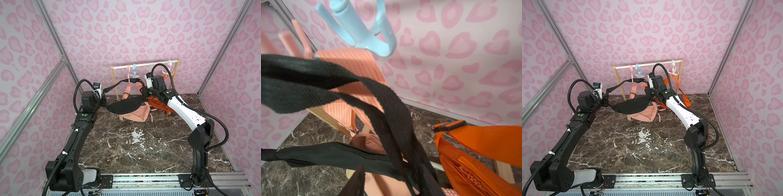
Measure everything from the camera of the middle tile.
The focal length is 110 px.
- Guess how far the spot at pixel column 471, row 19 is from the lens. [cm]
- 22.0 cm
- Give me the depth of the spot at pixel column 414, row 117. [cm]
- 43.3 cm
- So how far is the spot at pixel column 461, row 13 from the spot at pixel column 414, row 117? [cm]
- 31.6 cm
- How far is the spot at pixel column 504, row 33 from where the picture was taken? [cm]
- 21.3 cm
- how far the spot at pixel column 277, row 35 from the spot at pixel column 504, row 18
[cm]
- 71.3 cm
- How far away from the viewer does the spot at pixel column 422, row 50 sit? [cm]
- 31.0 cm
